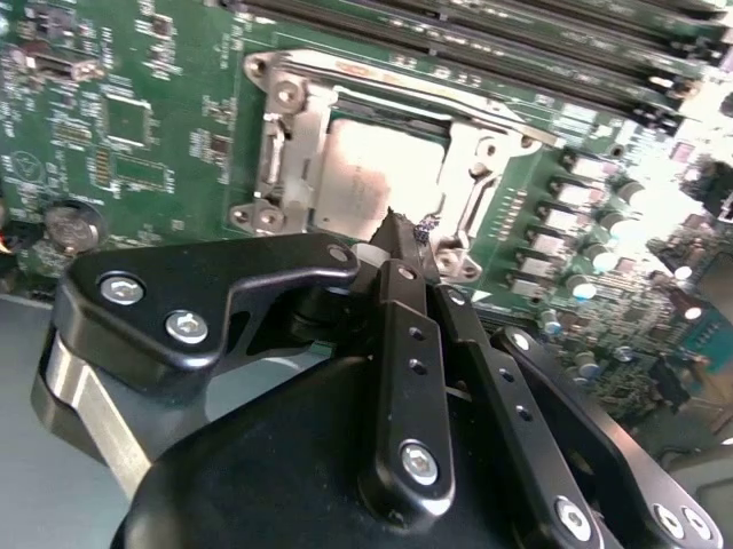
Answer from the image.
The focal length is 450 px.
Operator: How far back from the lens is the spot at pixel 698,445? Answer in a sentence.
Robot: The distance from the camera to the spot at pixel 698,445 is 19.0cm.
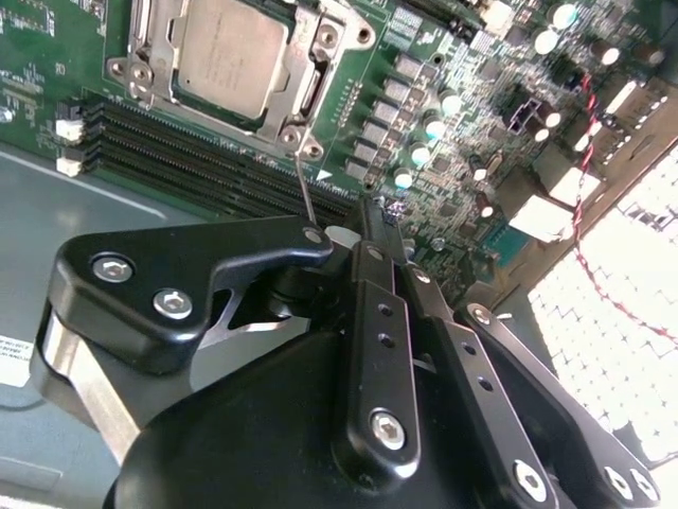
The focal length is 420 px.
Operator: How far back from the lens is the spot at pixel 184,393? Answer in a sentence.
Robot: The distance from the camera to the spot at pixel 184,393 is 6.9cm.
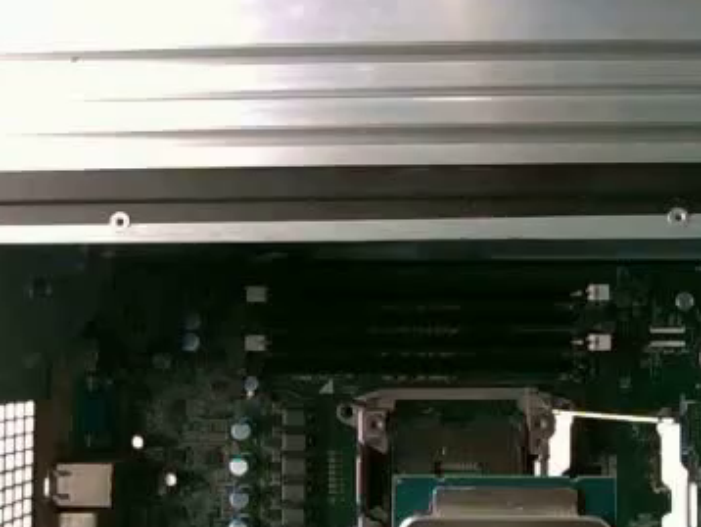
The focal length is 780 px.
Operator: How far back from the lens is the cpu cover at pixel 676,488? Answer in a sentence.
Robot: The distance from the camera to the cpu cover at pixel 676,488 is 26.4cm.
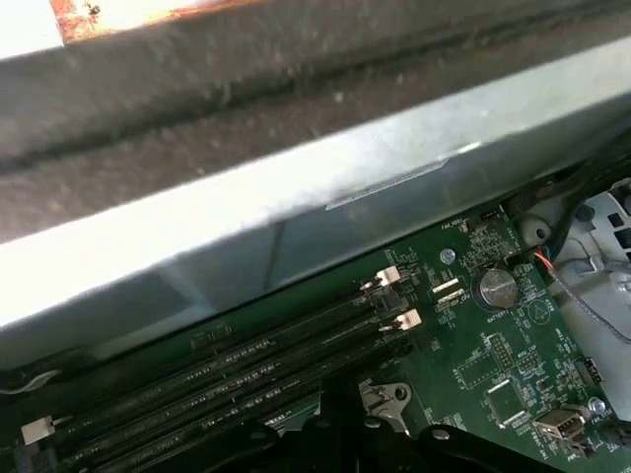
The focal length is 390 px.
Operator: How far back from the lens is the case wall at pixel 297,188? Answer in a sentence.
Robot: The distance from the camera to the case wall at pixel 297,188 is 3.1cm.
